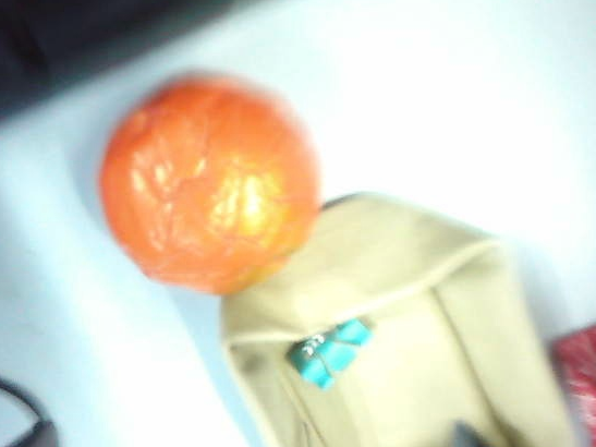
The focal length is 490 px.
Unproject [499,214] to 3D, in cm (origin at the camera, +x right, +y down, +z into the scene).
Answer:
(9.0, -0.4, 22.2)

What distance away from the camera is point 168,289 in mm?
211

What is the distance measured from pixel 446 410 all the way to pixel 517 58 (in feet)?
0.52

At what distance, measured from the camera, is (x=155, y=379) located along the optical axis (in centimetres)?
21.5

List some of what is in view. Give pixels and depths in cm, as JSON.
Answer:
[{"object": "low beige fabric tray", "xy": [400, 296], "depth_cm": 19.0}, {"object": "white bench", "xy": [465, 68], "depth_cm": 21.3}]

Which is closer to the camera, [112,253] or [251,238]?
[251,238]

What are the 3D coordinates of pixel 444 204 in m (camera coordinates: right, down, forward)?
(0.064, -0.008, 0.218)

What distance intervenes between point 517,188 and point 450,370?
0.285 feet

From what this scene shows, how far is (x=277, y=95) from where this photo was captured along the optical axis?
0.21 meters

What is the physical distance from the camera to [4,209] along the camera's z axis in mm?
201

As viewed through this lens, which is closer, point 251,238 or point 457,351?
point 251,238

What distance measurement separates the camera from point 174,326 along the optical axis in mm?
213

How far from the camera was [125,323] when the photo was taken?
8.30 inches

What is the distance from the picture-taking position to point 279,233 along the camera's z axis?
15.1 cm

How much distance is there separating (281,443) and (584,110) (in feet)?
0.62

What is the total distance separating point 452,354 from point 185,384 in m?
0.12

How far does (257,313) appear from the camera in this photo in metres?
0.18

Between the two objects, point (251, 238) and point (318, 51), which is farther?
point (318, 51)
